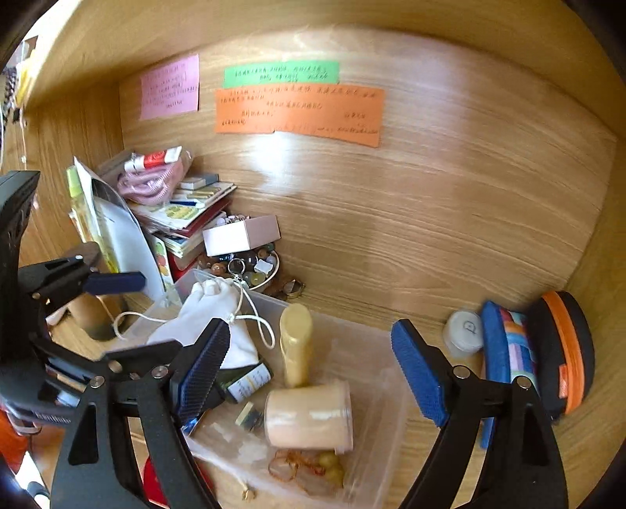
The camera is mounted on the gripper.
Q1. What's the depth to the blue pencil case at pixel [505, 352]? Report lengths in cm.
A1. 18.5 cm

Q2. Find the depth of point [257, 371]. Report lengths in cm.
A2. 20.2 cm

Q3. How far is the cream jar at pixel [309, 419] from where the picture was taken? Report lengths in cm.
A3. 15.3 cm

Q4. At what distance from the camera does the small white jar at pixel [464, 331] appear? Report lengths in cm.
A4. 25.6 cm

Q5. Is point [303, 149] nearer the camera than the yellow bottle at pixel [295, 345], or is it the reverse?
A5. the yellow bottle at pixel [295, 345]

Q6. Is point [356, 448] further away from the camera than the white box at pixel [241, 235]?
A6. no

